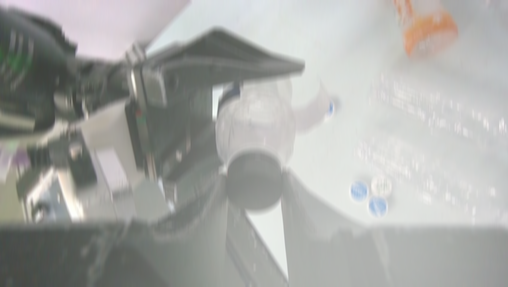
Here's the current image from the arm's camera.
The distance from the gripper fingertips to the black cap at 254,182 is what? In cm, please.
2.2 cm

